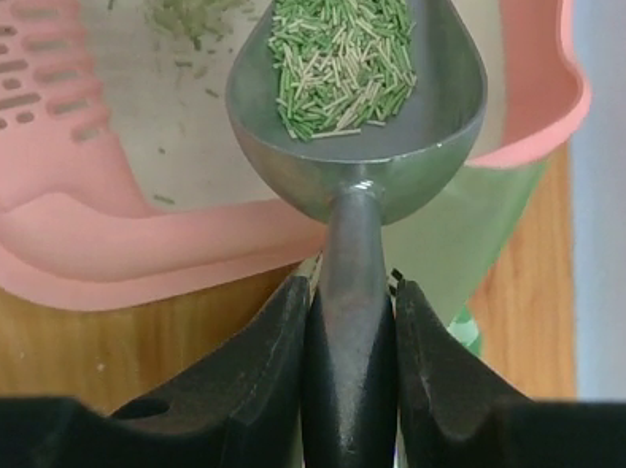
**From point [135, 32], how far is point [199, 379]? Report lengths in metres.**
It comes to 0.304 metres.

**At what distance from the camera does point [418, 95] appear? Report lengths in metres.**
Estimated at 0.229 metres.

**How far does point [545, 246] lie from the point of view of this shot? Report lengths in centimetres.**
I'd say 58.8 centimetres.

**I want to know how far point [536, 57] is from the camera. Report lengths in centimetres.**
It's roughly 38.0 centimetres from the lens.

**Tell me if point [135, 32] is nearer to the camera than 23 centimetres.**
nope

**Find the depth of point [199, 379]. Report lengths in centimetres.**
The camera is 8.8 centimetres from point [199, 379].

